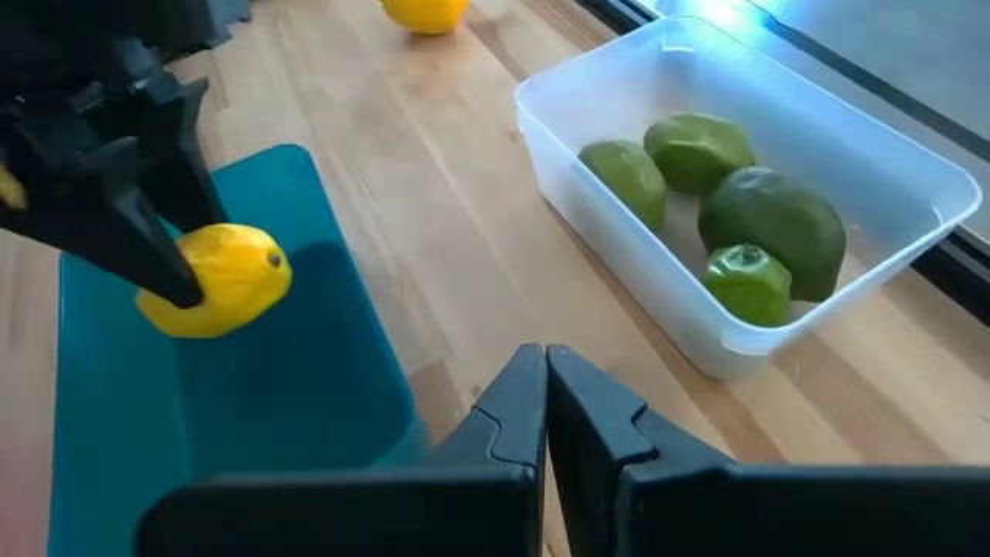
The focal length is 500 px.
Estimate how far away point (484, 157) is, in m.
0.340
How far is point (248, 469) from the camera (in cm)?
23.7
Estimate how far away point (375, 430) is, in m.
0.241
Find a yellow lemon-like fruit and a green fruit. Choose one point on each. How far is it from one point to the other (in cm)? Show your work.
Yellow lemon-like fruit: pixel (238, 262), depth ≈ 21.9 cm
Green fruit: pixel (761, 211), depth ≈ 23.3 cm
Offset in the image plane ≈ 23.7 cm
Depth offset = 23.3 - 21.9 = 1.4 cm
Distance = sqrt(offset in the image plane^2 + depth offset^2) = sqrt(23.7^2 + 1.4^2) = 23.7 cm
